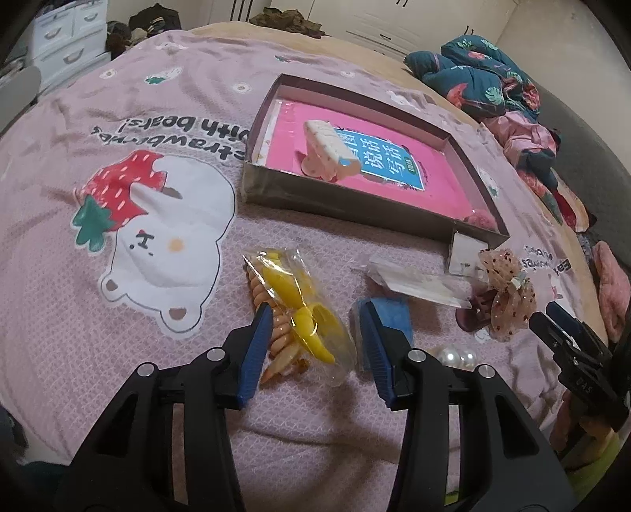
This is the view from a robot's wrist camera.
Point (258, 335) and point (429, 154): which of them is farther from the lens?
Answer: Point (429, 154)
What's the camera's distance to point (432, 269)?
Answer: About 20.2 cm
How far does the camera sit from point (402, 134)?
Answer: About 34.7 cm
